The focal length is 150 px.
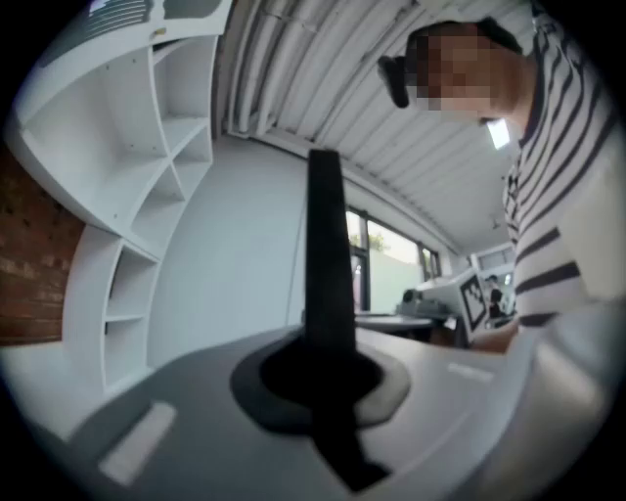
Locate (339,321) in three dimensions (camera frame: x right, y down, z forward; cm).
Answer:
(1.1, 3.1, 6.0)

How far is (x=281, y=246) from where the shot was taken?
1131 mm

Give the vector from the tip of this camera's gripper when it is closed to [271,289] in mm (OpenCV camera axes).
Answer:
(-312, 220, 885)

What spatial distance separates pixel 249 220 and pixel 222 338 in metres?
0.839

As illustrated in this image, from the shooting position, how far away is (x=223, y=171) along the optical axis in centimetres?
106.8

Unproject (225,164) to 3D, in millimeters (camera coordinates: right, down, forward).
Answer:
(-799, -768, 1094)

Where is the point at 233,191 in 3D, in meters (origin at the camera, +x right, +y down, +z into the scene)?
(-0.663, -0.482, 1.065)

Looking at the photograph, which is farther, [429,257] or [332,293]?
[429,257]

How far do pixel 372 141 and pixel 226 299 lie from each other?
7.210 feet

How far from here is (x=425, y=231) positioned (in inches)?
104.66

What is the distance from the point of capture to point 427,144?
1367mm

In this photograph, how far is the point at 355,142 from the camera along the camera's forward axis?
155.1 centimetres

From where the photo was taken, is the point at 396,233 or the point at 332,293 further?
the point at 396,233

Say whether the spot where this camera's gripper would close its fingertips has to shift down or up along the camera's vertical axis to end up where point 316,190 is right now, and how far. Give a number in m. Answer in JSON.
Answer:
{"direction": "up", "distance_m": 0.087}

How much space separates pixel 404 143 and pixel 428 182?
2.920ft

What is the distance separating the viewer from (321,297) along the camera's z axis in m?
0.063

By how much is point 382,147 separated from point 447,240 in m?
3.182

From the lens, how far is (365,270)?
72.35 inches

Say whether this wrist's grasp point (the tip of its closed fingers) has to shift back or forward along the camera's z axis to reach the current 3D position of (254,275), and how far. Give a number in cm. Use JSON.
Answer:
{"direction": "forward", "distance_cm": 85.7}

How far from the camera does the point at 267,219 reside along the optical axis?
114.0 centimetres

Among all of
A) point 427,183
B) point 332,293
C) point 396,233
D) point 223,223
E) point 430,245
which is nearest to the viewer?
point 332,293

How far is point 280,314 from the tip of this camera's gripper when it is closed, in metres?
0.975

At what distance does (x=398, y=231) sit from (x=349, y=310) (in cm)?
312.0

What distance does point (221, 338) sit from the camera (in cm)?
74.1

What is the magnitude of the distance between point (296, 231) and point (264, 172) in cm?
66.2

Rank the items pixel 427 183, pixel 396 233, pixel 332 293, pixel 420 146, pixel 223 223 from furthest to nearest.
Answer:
pixel 396 233, pixel 427 183, pixel 420 146, pixel 223 223, pixel 332 293

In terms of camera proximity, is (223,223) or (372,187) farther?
(372,187)
